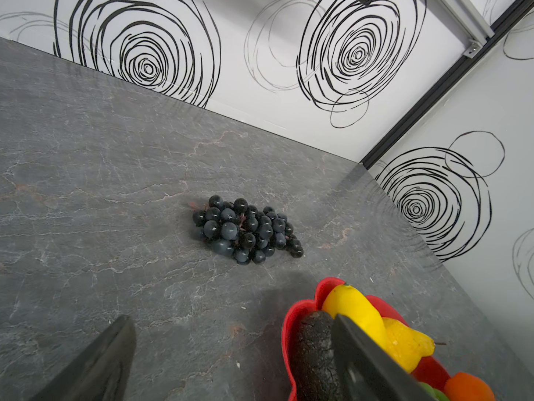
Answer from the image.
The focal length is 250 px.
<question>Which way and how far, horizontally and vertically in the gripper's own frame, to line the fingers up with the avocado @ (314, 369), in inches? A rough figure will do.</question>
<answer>right by 3, down by 6</answer>
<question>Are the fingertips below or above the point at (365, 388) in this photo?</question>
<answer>above</answer>
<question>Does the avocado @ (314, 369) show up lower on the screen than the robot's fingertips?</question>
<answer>yes</answer>
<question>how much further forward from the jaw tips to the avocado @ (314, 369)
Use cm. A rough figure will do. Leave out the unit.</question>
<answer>6</answer>
